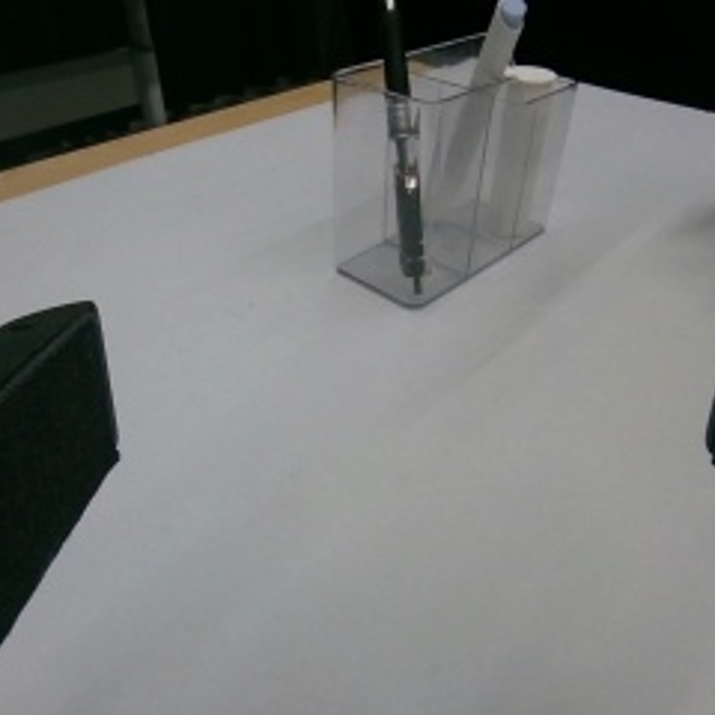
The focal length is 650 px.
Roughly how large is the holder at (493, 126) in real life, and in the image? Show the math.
True size ≈ 13.3 cm
Opposite edges: (455, 43), (455, 284)
Size in pixels = 284 − 43 = 241 px
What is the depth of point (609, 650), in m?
0.187
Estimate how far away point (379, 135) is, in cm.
28.3
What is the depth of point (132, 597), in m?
0.199
